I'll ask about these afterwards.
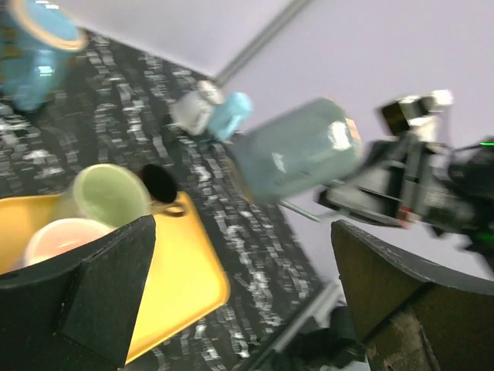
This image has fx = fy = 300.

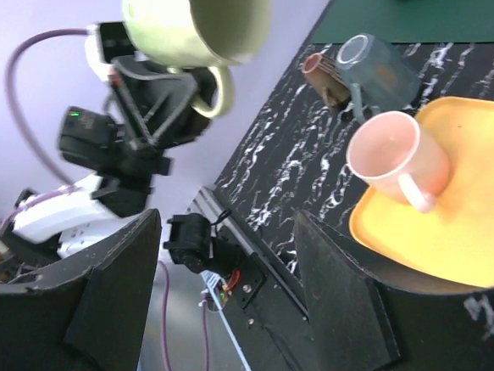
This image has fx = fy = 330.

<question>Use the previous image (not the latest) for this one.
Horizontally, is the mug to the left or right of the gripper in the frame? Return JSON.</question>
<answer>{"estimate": "left"}</answer>
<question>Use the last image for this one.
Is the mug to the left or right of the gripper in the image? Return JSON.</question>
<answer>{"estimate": "right"}</answer>
